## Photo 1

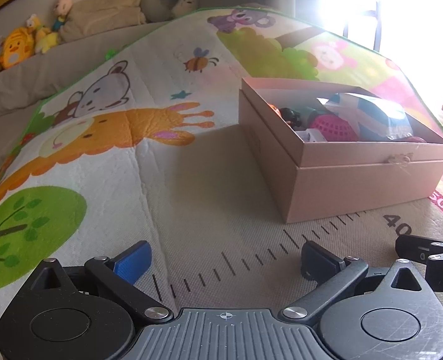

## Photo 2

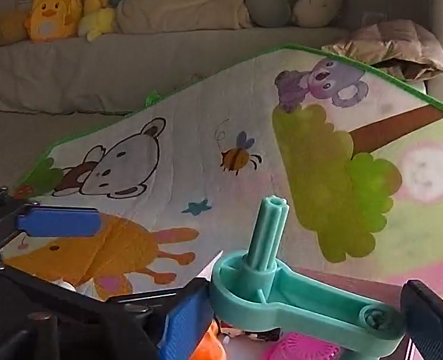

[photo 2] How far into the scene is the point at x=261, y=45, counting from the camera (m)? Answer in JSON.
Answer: {"result_m": 1.305}
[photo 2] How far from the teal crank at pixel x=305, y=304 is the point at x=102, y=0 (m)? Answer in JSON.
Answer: {"result_m": 1.716}
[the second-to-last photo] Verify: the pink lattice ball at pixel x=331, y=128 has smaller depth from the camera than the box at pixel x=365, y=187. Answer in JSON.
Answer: {"result": false}
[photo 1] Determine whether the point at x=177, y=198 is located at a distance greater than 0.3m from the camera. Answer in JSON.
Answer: {"result": false}
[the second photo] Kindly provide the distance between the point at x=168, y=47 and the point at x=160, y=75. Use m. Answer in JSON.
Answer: {"result_m": 0.094}
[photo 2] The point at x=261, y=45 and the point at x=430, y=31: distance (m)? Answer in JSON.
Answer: {"result_m": 0.587}
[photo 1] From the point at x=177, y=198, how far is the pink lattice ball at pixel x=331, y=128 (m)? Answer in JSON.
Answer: {"result_m": 0.198}
